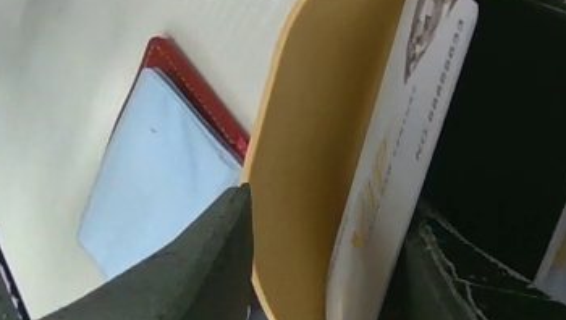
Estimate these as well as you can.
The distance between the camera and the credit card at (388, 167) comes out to 0.140 m.
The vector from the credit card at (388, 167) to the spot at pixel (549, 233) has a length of 0.033 m.
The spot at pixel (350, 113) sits 0.174 m from the camera.
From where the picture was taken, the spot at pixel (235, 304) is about 0.120 m away.
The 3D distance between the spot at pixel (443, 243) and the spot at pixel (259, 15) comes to 0.136 m.
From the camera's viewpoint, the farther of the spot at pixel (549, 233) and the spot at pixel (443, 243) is the spot at pixel (549, 233).
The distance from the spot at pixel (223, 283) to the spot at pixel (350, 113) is 0.078 m.
